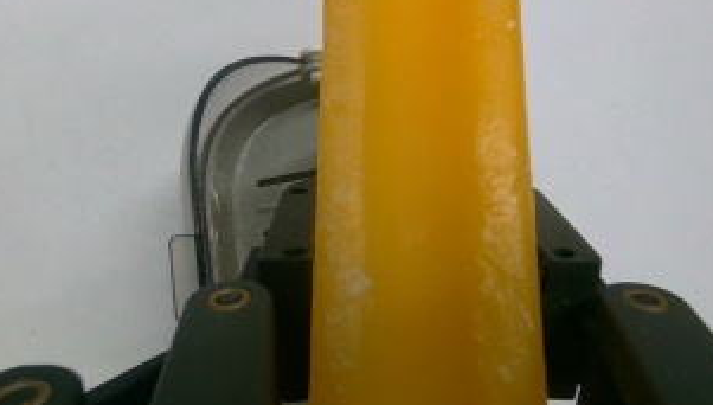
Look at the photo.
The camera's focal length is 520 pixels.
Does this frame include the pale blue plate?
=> no
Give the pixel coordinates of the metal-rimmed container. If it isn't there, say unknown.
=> x=238, y=185
